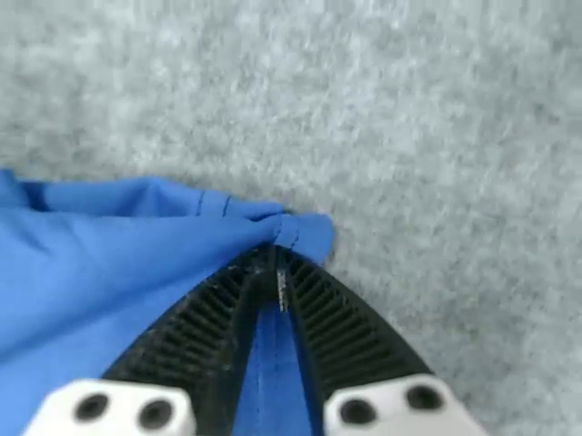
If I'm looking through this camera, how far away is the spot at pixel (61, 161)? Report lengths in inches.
4.5 in.
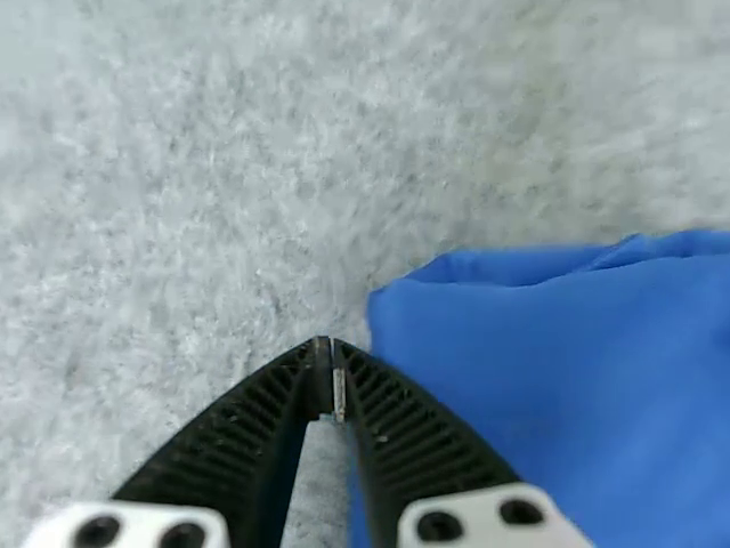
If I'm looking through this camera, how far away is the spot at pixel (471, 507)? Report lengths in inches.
2.9 in.
